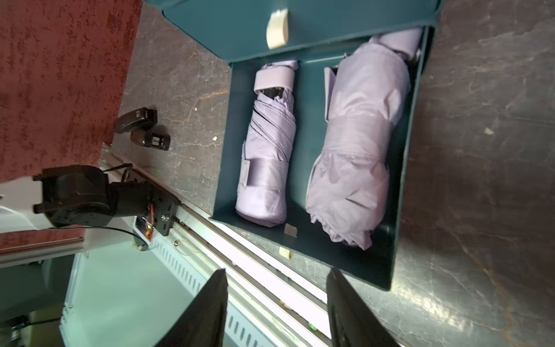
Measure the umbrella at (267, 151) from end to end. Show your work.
Actual span ~ 17.6 cm
Endpoints: (259, 224), (277, 62)
Span in the image = sqrt((277 - 259)**2 + (224 - 62)**2) = 163 px
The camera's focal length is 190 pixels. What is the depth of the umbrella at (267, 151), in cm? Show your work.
Distance from the camera = focal length * actual span / span in the image = 190 * 17.6 / 163 = 20.5 cm
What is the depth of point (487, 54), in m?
0.16
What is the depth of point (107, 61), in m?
0.54
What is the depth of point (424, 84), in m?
0.18
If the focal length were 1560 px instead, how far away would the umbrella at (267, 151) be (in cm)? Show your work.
Distance from the camera = focal length * actual span / span in the image = 1560 * 17.6 / 163 = 168.4 cm
